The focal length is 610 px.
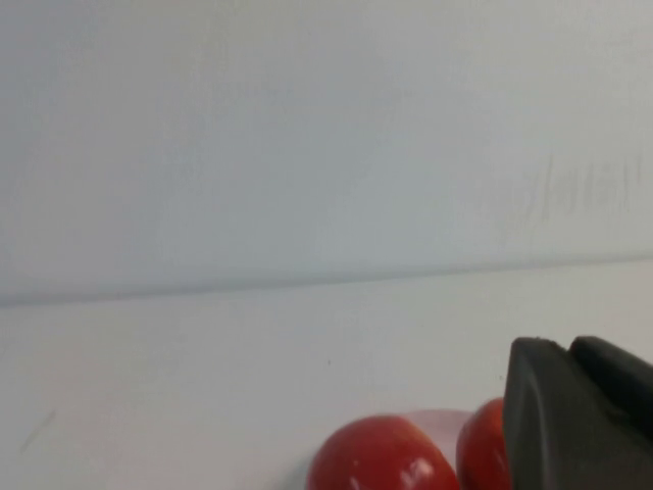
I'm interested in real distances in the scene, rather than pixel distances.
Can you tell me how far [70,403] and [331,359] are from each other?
0.24 metres

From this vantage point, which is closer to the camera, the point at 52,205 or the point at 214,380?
the point at 214,380

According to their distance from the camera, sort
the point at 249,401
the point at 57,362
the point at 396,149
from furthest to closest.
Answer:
the point at 396,149 → the point at 57,362 → the point at 249,401

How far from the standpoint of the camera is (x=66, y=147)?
2.365ft

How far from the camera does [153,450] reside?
1.548 feet

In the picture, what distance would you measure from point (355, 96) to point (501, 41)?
0.574 ft

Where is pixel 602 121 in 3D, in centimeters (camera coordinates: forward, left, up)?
(74.7, -33.6, 15.8)

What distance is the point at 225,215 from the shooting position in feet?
2.52

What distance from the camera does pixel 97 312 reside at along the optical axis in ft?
2.49

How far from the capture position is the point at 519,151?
2.483 feet

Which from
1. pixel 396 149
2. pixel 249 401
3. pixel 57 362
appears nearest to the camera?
pixel 249 401

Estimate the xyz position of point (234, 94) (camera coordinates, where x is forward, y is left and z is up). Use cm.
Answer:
(70.7, 10.1, 18.2)

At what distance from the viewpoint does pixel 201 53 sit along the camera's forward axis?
27.06 inches

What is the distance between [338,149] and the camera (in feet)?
2.43

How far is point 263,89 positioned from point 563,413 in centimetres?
66.6

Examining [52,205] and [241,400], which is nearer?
[241,400]

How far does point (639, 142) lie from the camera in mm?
758

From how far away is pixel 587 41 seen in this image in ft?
2.33

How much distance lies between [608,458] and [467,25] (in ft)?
2.28

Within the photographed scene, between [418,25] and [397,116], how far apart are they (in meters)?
0.10

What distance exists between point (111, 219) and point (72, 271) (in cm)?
8.9

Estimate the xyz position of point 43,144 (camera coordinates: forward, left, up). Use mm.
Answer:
(718, 322, 126)
